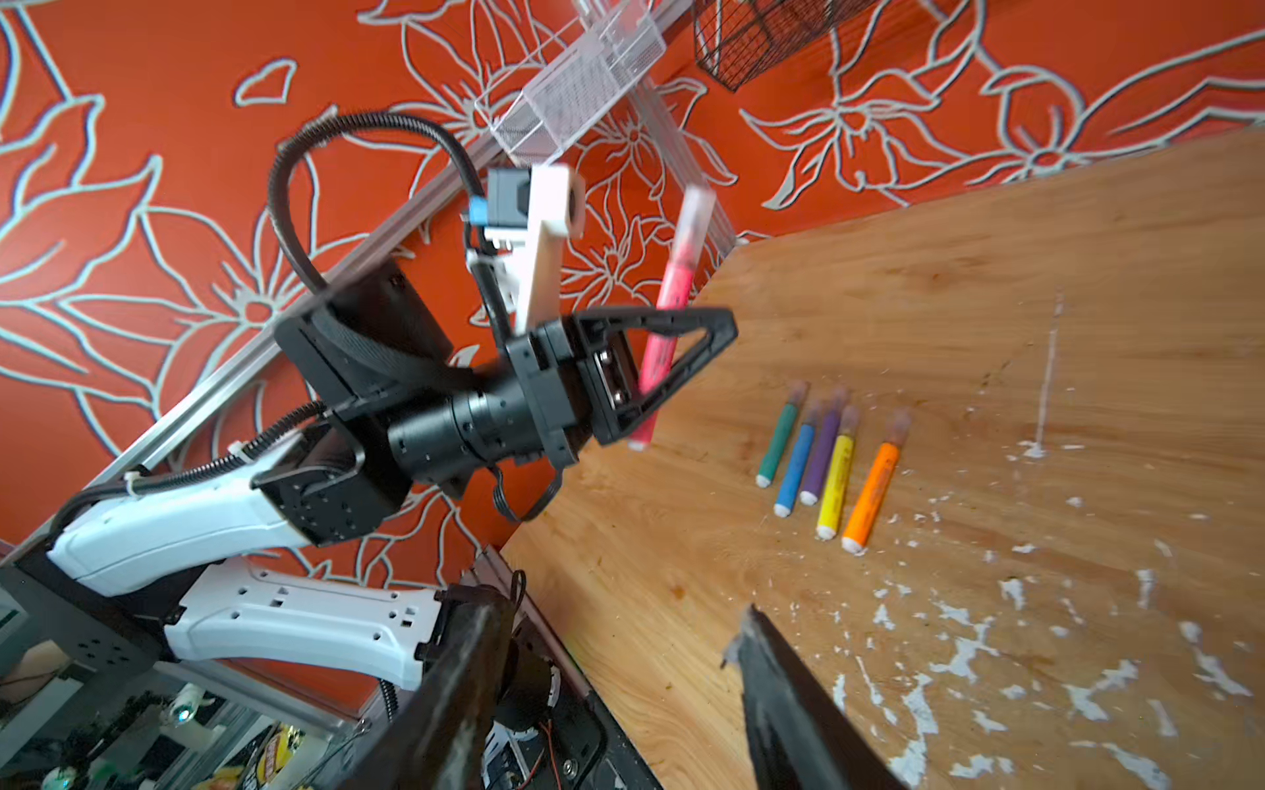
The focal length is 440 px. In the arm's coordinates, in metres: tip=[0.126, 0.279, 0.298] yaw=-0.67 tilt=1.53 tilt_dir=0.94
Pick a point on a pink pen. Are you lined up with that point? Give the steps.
Pink pen: at (700, 199)
Spot straight below the gripper: below the image
Offset right in the image ≈ 0.068 m
Offset up in the image ≈ 0.171 m
Image right, in the arm's axes = (cos(yaw), sin(yaw)) = (cos(-0.67), sin(-0.67)) = (0.784, -0.621)
Image up, in the arm's axes = (-sin(yaw), cos(yaw)) = (0.621, 0.784)
Move = offset right × image right + offset up × image up = 0.068 × (0.784, -0.621) + 0.171 × (0.621, 0.784) = (0.160, 0.092) m
New position = tip + move = (0.126, 0.279) + (0.160, 0.092) = (0.286, 0.371) m
Distance to move = √(0.160² + 0.092²) = 0.185 m
Lined up (within 0.02 m)? 0.185 ≥ 0.02, so no
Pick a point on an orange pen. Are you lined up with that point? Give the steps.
Orange pen: at (863, 517)
Spot straight below the gripper: below the image
Offset right in the image ≈ 0.047 m
Offset up in the image ≈ 0.206 m
Image right, in the arm's axes = (cos(yaw), sin(yaw)) = (cos(-0.67), sin(-0.67)) = (0.784, -0.621)
Image up, in the arm's axes = (-sin(yaw), cos(yaw)) = (0.621, 0.784)
Move = offset right × image right + offset up × image up = 0.047 × (0.784, -0.621) + 0.206 × (0.621, 0.784) = (0.165, 0.132) m
New position = tip + move = (0.126, 0.279) + (0.165, 0.132) = (0.291, 0.411) m
Distance to move = √(0.165² + 0.132²) = 0.211 m
Lined up (within 0.02 m)? 0.211 ≥ 0.02, so no
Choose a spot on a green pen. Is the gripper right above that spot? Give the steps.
Green pen: at (771, 462)
Spot straight below the gripper: below the image
Offset right in the image ≈ -0.002 m
Offset up in the image ≈ 0.304 m
Image right, in the arm's axes = (cos(yaw), sin(yaw)) = (cos(-0.67), sin(-0.67)) = (0.784, -0.621)
Image up, in the arm's axes = (-sin(yaw), cos(yaw)) = (0.621, 0.784)
Move = offset right × image right + offset up × image up = -0.002 × (0.784, -0.621) + 0.304 × (0.621, 0.784) = (0.187, 0.240) m
New position = tip + move = (0.126, 0.279) + (0.187, 0.240) = (0.313, 0.519) m
Distance to move = √(0.187² + 0.240²) = 0.304 m
Lined up (within 0.02 m)? 0.304 ≥ 0.02, so no
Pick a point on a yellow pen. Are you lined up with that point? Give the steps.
Yellow pen: at (841, 459)
Spot straight below the gripper: below the image
Offset right in the image ≈ 0.057 m
Offset up in the image ≈ 0.266 m
Image right, in the arm's axes = (cos(yaw), sin(yaw)) = (cos(-0.67), sin(-0.67)) = (0.784, -0.621)
Image up, in the arm's axes = (-sin(yaw), cos(yaw)) = (0.621, 0.784)
Move = offset right × image right + offset up × image up = 0.057 × (0.784, -0.621) + 0.266 × (0.621, 0.784) = (0.210, 0.173) m
New position = tip + move = (0.126, 0.279) + (0.210, 0.173) = (0.336, 0.452) m
Distance to move = √(0.210² + 0.173²) = 0.272 m
Lined up (within 0.02 m)? 0.272 ≥ 0.02, so no
